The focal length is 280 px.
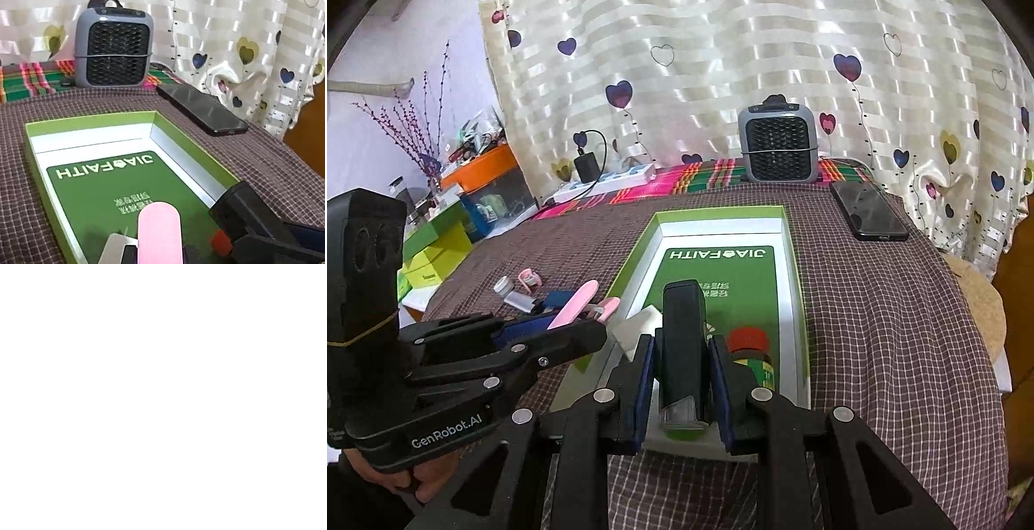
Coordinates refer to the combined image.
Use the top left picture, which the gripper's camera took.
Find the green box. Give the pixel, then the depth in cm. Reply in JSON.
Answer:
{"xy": [48, 162], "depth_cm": 24.8}

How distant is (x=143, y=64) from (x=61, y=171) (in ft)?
0.811

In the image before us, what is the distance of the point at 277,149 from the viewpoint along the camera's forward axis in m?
0.372

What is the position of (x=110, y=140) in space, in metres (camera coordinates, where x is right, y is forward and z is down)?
(-0.055, 0.299, 0.009)

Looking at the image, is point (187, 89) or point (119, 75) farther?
point (187, 89)

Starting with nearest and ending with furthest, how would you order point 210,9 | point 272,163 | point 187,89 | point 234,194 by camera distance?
point 234,194 → point 272,163 → point 187,89 → point 210,9

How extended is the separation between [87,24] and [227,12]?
1.399ft

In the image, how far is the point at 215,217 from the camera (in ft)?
0.472

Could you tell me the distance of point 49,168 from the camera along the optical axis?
0.793 ft

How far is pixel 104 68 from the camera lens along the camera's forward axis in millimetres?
410

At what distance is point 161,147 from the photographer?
31.2cm

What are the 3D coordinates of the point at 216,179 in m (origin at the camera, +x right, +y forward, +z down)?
(0.048, 0.249, 0.042)

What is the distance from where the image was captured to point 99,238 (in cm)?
18.9

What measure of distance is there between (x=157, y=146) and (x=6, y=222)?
18.1cm

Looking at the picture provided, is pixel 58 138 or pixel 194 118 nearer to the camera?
pixel 58 138

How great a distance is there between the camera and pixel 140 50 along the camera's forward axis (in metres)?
0.420

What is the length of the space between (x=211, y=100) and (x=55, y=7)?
1.121 feet

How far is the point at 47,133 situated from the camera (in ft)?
0.833
